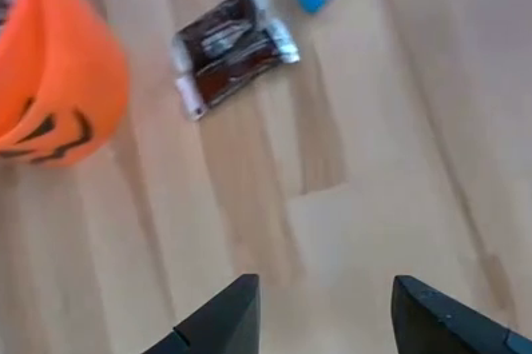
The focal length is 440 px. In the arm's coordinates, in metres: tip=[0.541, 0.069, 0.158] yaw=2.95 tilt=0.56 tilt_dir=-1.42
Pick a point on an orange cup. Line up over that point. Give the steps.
Orange cup: at (35, 108)
Where the gripper would land: (368, 299)
Offset right in the picture ≈ -0.156 m
Offset up in the picture ≈ 0.091 m
Picture right, in the arm's axes = (cos(yaw), sin(yaw)) = (cos(2.95), sin(2.95)) = (-0.982, 0.190)
Picture up, in the arm's axes = (-sin(yaw), cos(yaw)) = (-0.190, -0.982)
Move = offset right * picture right + offset up * picture up = -0.156 * (-0.982, 0.190) + 0.091 * (-0.190, -0.982) = (0.136, -0.119) m
Target = tip + move = (0.541, 0.069) + (0.136, -0.119) = (0.677, -0.050) m
Length of the move = sqrt(0.136^2 + (-0.119)^2) = 0.181 m
Lined up before moving (within 0.02 m)? 0.181 >= 0.02, so no
